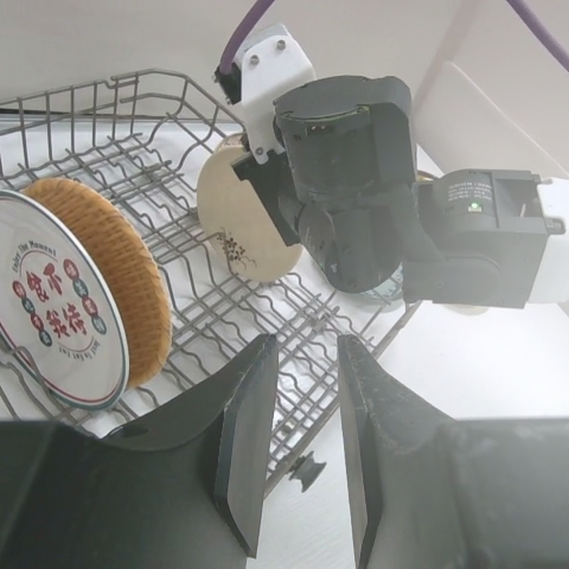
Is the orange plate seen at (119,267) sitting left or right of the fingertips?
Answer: left
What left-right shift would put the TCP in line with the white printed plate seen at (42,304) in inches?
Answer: left by 8.4 inches
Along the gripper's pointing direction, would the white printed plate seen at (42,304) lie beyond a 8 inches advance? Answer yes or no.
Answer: no
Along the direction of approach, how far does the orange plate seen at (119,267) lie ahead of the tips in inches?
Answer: 5.3 inches
